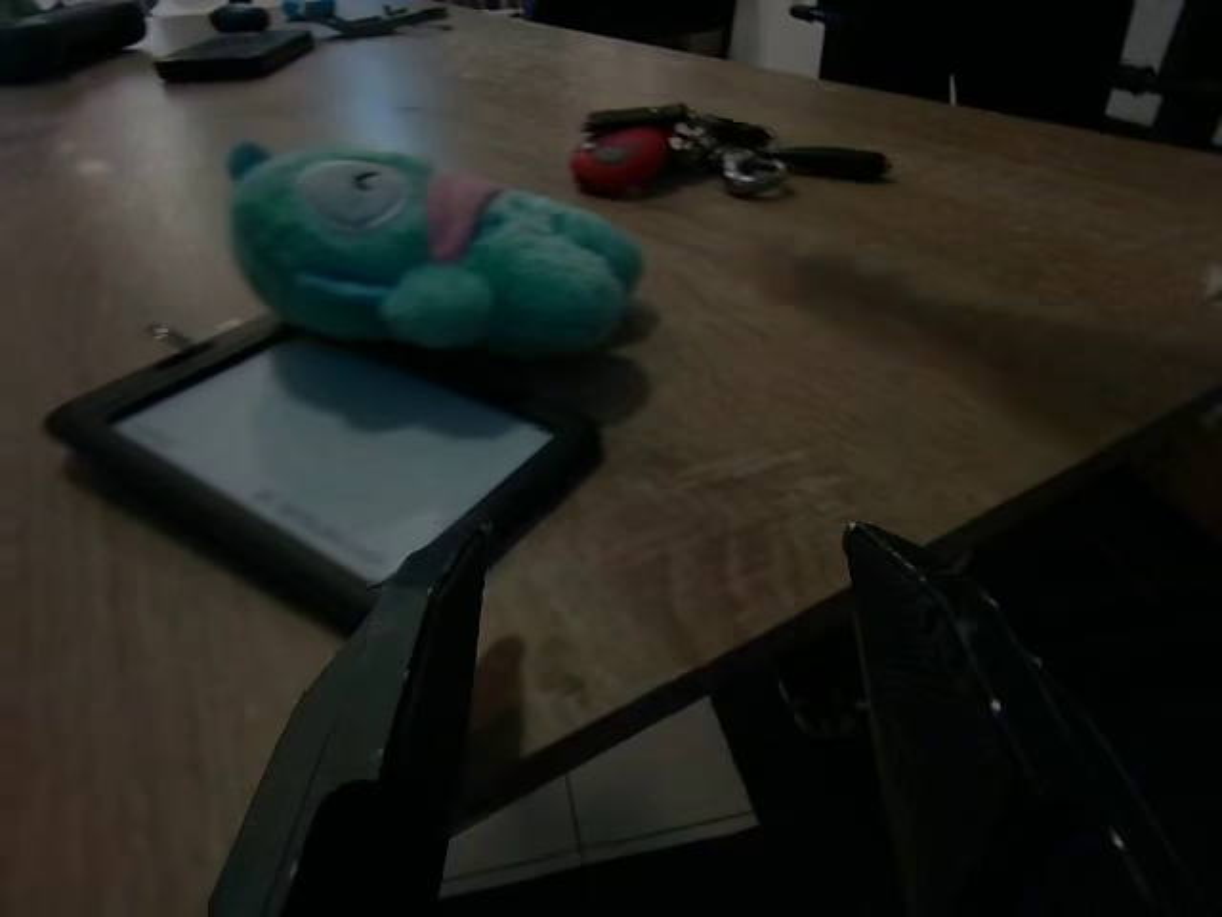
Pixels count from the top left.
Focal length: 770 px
Operator: If the robot exchanged the positions of the keys seen at (x=678, y=149) and the teal plush toy, would the teal plush toy appear on the left or right of the keys seen at (x=678, y=149)?
Robot: right
Operator: Rejecting the object shown higher in the frame, which of the black-framed card seen at (x=325, y=459) or the keys seen at (x=678, y=149) would be chosen?
Robot: the black-framed card
Operator: Which way would a fan aimed from the keys seen at (x=678, y=149) at the teal plush toy push the air, left or right as seen by the camera?
Robot: left
Operator: When painting this scene from back to front, would the teal plush toy be painted after the keys seen at (x=678, y=149)?
Robot: yes
Operator: If the gripper ignored the item closer to the image's top edge, which of the keys seen at (x=678, y=149) or the black-framed card seen at (x=325, y=459) would it pick?
Robot: the black-framed card
